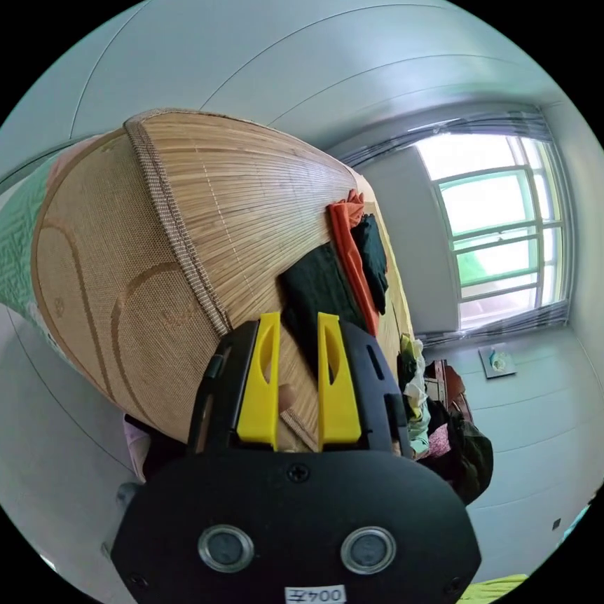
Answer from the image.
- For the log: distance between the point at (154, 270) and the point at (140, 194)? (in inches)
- roughly 2.0 in
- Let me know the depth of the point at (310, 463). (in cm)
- roughly 4.4 cm
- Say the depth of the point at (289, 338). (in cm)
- roughly 20.4 cm
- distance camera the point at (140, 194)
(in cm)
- roughly 8.7 cm
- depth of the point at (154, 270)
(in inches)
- roughly 4.1 in
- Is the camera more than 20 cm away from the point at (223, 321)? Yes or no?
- no
